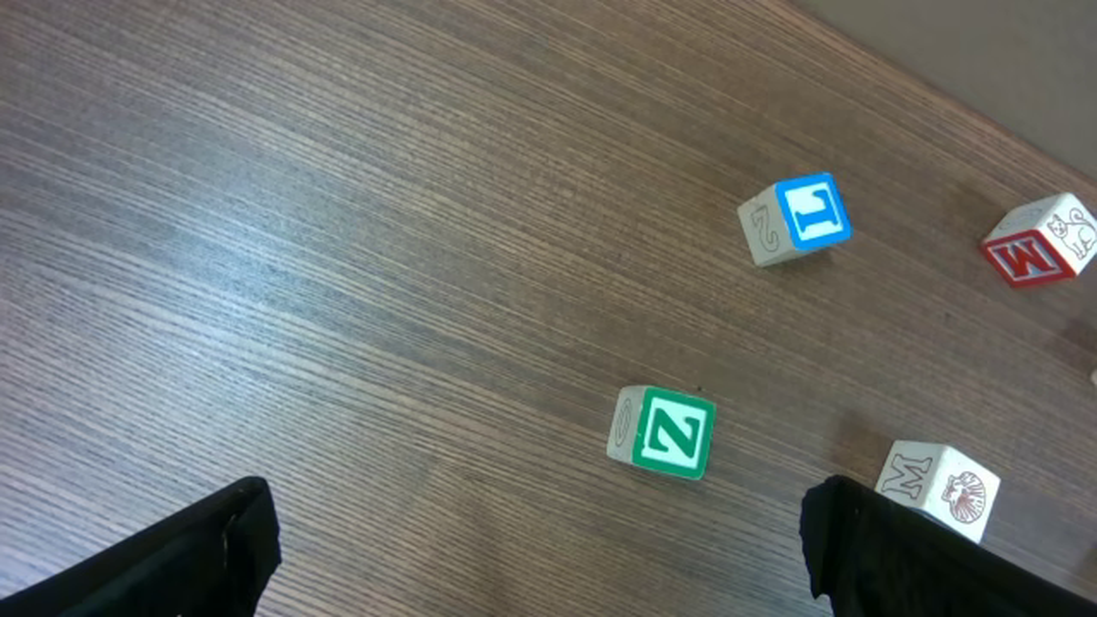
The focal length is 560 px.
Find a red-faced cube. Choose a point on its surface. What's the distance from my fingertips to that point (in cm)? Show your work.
Where the fingertips would meet: pixel (545, 507), depth ≈ 9.5 cm
Red-faced cube: pixel (1037, 247), depth ≈ 26.7 cm
Forward = object depth - fingertip depth = 26.7 - 9.5 = 17.2 cm
Right of the fingertips ≈ 23.7 cm
Down from the fingertips ≈ -6.4 cm
Total distance = sqrt(forward^2 + right^2 + down^2) = sqrt(17.2^2 + 23.7^2 + (-6.4)^2) = 30.0 cm
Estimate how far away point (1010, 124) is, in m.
0.31
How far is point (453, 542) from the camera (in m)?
0.22
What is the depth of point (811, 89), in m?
0.29
